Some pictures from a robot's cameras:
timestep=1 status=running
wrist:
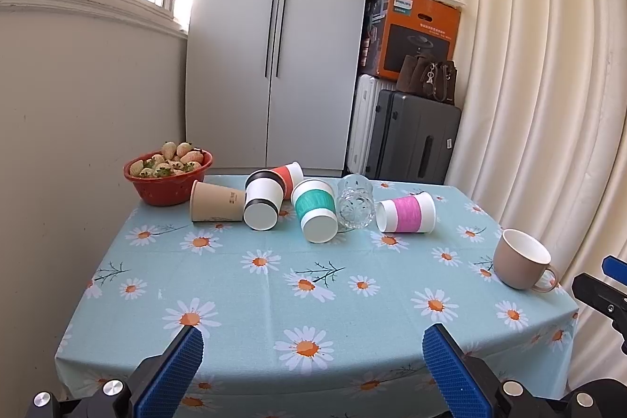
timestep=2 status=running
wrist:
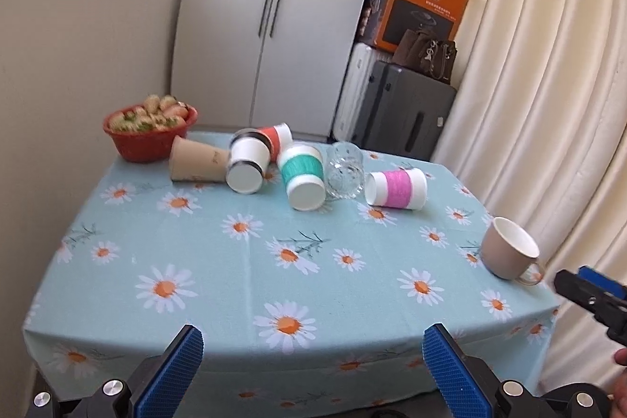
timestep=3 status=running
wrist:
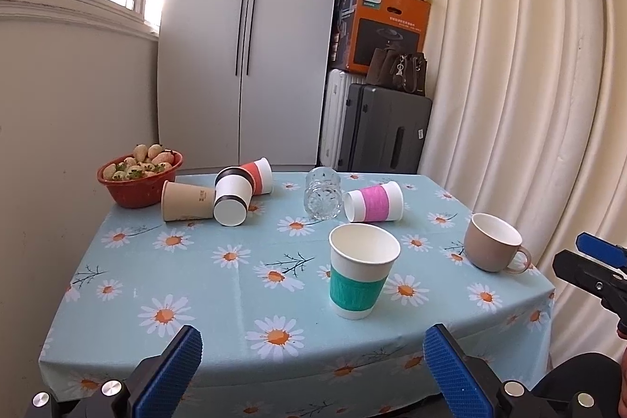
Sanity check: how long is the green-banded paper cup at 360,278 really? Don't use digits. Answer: Ten centimetres
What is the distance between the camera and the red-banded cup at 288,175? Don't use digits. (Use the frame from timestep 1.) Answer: Fifty-three centimetres
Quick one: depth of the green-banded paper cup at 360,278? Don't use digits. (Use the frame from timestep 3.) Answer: Twenty-nine centimetres
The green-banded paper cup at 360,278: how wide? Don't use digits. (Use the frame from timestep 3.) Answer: Six centimetres
